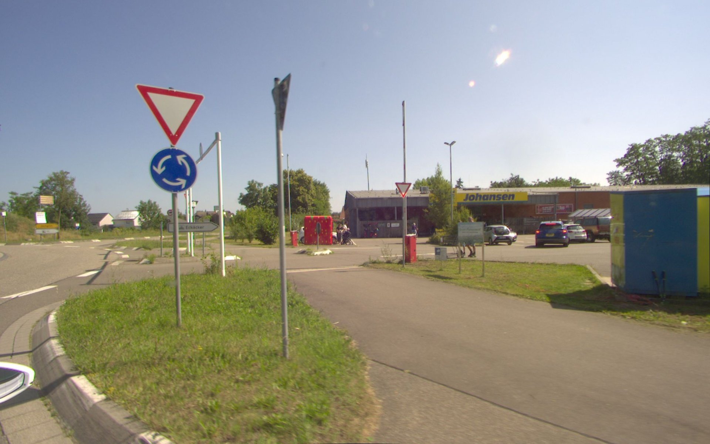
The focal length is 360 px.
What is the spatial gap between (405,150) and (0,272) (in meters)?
13.8

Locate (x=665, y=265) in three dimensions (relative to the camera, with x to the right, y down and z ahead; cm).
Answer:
(610, 69, 713)

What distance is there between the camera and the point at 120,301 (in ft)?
21.3

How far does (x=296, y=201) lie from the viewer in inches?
2701

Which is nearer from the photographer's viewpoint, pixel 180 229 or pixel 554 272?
pixel 554 272

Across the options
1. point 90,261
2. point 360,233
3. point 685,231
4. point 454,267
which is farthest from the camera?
point 360,233

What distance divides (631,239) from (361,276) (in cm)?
663

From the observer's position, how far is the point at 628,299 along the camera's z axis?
7107mm

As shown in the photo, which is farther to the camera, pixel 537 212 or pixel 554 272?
pixel 537 212

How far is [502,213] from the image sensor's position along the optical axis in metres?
48.9

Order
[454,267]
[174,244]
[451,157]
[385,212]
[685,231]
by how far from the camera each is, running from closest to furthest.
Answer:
[685,231] → [454,267] → [174,244] → [451,157] → [385,212]

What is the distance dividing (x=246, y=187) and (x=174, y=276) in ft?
186

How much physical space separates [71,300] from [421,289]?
23.2 feet

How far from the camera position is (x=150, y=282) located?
27.7ft

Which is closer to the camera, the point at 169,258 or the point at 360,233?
the point at 169,258

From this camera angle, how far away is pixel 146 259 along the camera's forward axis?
46.5 ft

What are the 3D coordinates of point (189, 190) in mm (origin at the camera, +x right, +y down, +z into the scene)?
(-2316, -515, 5065)

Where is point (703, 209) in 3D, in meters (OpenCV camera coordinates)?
(6.82, -0.37, 7.12)

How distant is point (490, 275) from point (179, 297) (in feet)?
27.4

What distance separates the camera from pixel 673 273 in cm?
708

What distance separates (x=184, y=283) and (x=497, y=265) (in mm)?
10043

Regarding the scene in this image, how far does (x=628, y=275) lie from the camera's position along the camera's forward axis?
24.2 ft

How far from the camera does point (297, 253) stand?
1903 cm
